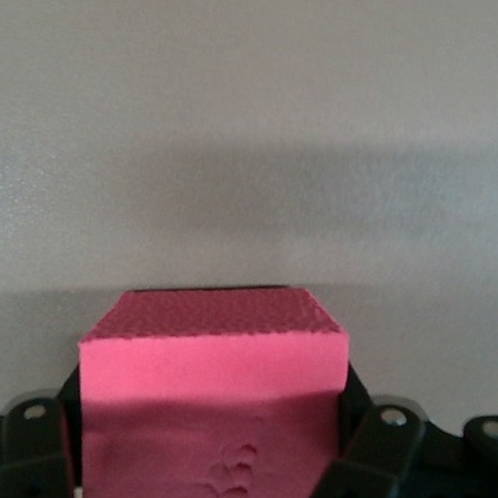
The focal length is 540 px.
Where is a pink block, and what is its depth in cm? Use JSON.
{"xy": [212, 388], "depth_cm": 12.5}
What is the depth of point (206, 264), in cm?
18.2
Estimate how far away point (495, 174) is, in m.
0.200
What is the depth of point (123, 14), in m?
0.180
